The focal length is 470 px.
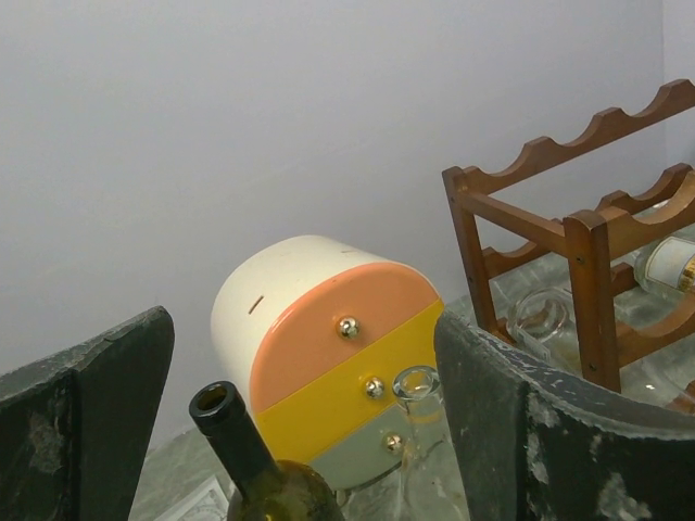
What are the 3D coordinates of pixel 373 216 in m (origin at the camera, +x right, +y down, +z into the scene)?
(0.037, -0.065, 0.704)

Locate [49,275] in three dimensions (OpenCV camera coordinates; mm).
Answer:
(-387, 19, 584)

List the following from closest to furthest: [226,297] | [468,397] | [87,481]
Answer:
1. [87,481]
2. [468,397]
3. [226,297]

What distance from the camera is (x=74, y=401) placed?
0.09 m

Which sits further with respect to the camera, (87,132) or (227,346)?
(87,132)

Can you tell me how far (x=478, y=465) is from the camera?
10.8 cm

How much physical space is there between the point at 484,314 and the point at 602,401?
1.814 ft

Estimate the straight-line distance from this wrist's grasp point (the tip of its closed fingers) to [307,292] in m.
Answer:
0.28

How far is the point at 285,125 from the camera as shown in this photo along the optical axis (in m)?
0.62

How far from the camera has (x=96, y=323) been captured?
0.62 metres

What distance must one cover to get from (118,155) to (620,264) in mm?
671

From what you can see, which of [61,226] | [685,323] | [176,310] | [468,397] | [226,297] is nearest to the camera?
[468,397]

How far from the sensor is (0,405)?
0.226 ft

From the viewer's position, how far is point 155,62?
552 millimetres

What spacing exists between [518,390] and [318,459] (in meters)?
0.41

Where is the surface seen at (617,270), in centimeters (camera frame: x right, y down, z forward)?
(35.8, 1.4, 64.0)

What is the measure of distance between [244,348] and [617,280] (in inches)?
19.72

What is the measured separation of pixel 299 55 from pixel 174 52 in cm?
15.5

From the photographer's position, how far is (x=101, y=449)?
0.10 meters

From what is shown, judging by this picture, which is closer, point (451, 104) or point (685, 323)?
point (685, 323)

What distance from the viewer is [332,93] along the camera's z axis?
63.1cm

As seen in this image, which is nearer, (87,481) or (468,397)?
(87,481)

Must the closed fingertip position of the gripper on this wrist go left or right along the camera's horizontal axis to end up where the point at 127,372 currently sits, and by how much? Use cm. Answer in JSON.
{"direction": "left", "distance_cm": 3.9}

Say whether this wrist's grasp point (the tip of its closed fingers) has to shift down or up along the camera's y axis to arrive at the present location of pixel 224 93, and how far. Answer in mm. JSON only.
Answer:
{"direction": "up", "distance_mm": 230}

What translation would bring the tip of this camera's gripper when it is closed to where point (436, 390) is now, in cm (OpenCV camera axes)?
(6.4, 5.5, 12.0)

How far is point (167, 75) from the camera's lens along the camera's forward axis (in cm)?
56.1

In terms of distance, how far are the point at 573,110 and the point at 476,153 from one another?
0.595ft
